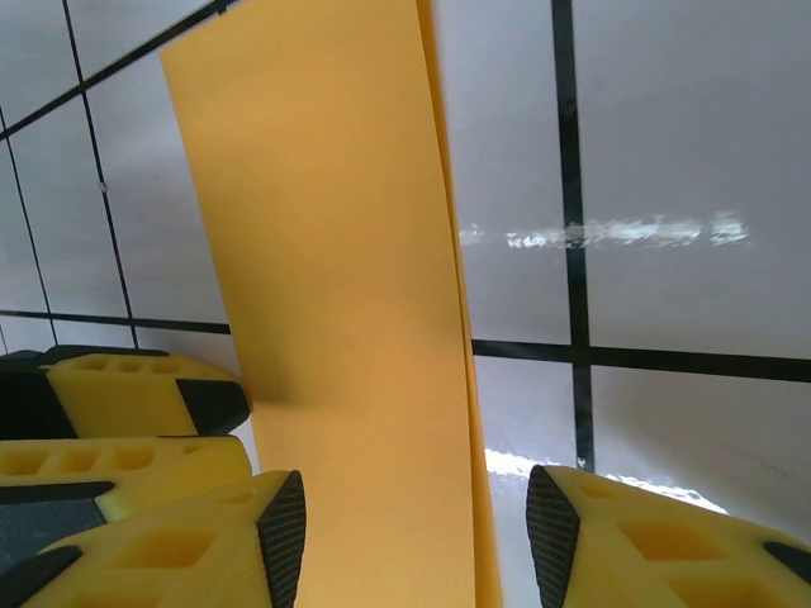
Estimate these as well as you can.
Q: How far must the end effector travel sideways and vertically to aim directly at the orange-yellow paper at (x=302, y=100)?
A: 3.0 centimetres left, 6.3 centimetres up
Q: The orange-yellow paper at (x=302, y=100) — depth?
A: about 13.5 centimetres
